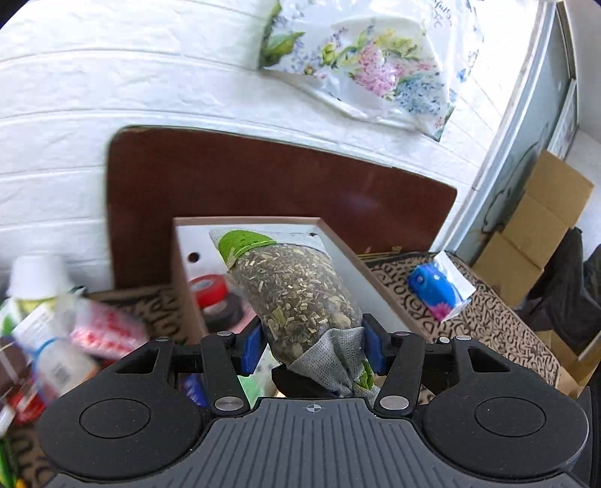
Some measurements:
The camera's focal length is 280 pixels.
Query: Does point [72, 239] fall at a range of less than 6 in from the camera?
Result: no
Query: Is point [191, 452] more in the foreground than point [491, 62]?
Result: yes
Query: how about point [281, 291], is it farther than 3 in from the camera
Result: yes
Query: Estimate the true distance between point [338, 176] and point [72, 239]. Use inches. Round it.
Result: about 18 in
